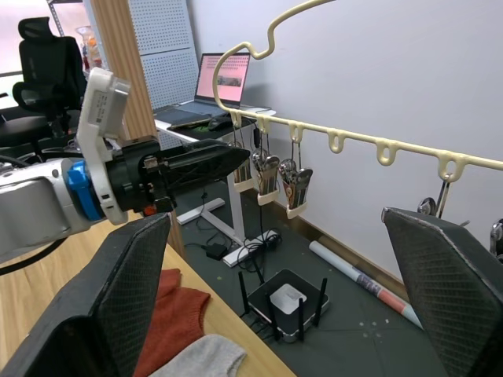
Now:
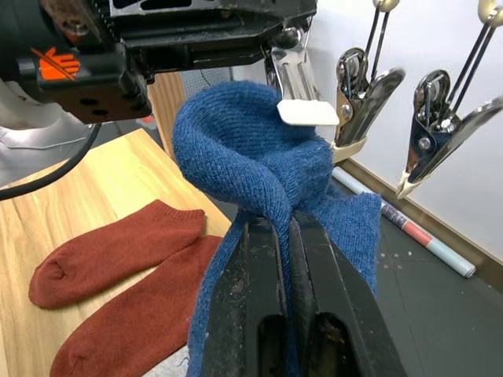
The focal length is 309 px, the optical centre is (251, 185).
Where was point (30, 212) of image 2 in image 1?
[37, 276]
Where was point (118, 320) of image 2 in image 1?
hidden
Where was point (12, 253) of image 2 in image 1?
[21, 309]
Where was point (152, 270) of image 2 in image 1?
hidden
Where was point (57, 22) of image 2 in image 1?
moved
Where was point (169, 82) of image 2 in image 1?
hidden
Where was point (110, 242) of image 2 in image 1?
hidden
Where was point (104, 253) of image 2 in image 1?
hidden
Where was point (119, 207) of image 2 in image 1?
hidden
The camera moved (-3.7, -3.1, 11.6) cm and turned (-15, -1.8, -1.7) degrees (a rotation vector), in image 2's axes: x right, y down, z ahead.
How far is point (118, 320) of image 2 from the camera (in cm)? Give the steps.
Same point in image 1: hidden, so can't triangulate
Estimated depth ≈ 28.2 cm
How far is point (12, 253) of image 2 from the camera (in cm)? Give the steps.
Same point in image 1: (21, 309)
Lens distortion: small
With the camera's turn undone = (21, 309) rotated by (15, 1.8, 1.7) degrees = (47, 215)
Disparity in y = 215 - 253 = -38 px
Pixels from centre = 215 - 185 = 30 px
Depth = (focal length · move down - pixels from centre · move ahead) / disparity = (309 · (-3.1) - 30 · 11.6) / (-38) = (-957.9 - 348) / (-38) = -1305.9 / (-38) = 34.4 cm
